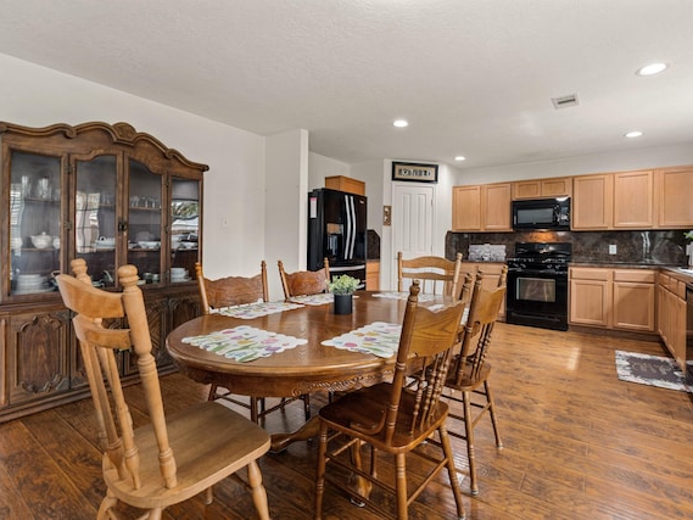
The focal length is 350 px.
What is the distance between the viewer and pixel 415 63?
247 cm

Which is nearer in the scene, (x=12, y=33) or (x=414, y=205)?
(x=12, y=33)

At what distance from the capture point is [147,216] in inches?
125

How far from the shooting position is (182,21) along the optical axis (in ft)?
6.88

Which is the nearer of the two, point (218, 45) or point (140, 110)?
point (218, 45)

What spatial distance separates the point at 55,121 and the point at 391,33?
2.61 m

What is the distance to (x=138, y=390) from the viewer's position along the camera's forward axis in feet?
9.25

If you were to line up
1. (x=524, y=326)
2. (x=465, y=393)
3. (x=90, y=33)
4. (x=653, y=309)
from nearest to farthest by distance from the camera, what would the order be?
1. (x=465, y=393)
2. (x=90, y=33)
3. (x=653, y=309)
4. (x=524, y=326)

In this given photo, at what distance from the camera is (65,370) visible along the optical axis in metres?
2.58

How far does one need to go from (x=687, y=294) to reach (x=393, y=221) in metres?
3.42

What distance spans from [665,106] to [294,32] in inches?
132

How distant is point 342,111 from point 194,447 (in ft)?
10.1

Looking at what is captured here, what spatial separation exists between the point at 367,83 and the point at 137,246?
237cm

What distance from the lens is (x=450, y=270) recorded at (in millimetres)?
2845

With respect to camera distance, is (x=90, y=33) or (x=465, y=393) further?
(x=90, y=33)

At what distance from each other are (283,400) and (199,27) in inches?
95.5

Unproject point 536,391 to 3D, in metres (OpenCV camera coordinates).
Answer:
(1.51, 1.04, 2.68)

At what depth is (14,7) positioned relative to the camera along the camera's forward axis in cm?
204

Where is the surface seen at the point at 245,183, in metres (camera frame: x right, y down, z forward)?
(-1.17, -0.90, 4.13)

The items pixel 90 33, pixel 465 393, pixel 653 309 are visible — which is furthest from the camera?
pixel 653 309

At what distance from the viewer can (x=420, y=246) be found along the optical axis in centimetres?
542

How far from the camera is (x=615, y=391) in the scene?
2679 millimetres

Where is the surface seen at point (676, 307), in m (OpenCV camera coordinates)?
(3.02, 0.43, 3.02)
